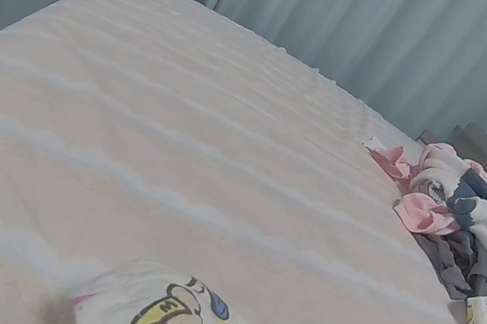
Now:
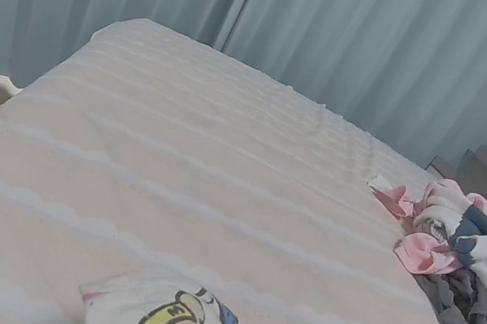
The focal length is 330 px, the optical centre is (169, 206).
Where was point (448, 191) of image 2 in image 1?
[445, 154]
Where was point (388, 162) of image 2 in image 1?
[381, 129]
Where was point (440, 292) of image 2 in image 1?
[440, 252]
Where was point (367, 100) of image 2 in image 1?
[360, 68]
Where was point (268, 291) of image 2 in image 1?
[275, 234]
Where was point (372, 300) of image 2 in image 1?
[377, 252]
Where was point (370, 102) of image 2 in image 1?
[364, 70]
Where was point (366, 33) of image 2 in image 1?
[362, 0]
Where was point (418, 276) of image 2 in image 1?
[417, 235]
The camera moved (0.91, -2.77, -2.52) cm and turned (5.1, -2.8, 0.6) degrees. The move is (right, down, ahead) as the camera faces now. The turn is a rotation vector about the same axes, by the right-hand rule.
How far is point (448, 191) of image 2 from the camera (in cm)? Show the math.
Match in image 1: (445, 154)
Lens distortion: too large to triangulate
Depth ≈ 46.1 cm
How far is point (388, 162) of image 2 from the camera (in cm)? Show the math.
Match in image 1: (381, 129)
Lens distortion: too large to triangulate
Depth ≈ 81.8 cm
